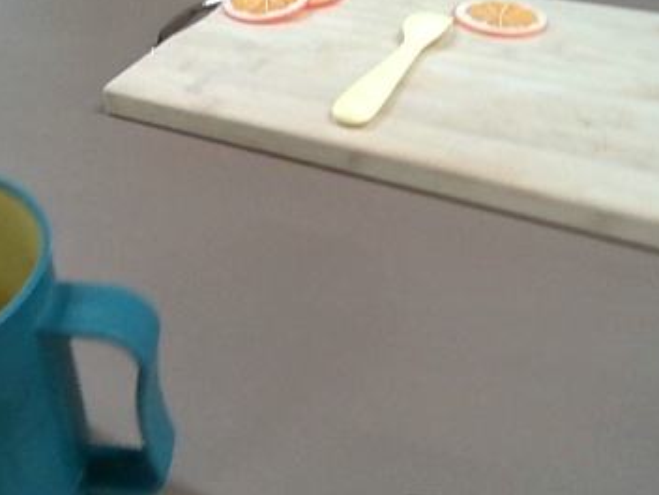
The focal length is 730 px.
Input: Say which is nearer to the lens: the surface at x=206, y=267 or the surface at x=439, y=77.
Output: surface at x=206, y=267
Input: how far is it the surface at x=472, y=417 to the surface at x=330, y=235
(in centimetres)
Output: 11.2
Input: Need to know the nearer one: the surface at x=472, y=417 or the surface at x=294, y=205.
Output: surface at x=472, y=417
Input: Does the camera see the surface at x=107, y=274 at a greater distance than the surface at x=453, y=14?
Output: No
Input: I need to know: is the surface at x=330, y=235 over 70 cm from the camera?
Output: No
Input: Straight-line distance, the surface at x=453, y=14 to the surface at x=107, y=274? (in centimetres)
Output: 30.4
